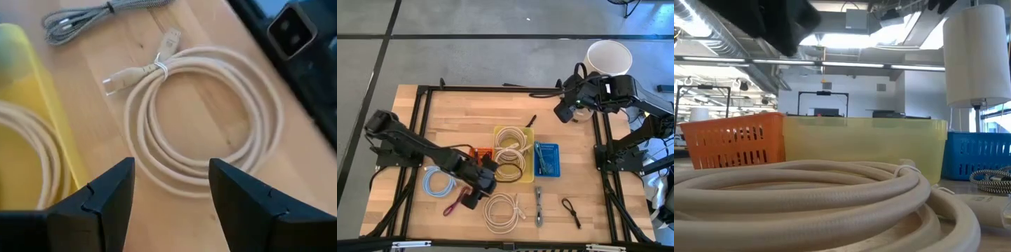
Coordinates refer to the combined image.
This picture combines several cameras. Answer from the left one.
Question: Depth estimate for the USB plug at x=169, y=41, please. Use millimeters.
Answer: It's 263 millimeters away.

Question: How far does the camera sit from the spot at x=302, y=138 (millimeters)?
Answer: The depth is 249 millimeters.

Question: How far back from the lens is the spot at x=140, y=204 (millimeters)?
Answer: About 216 millimeters.

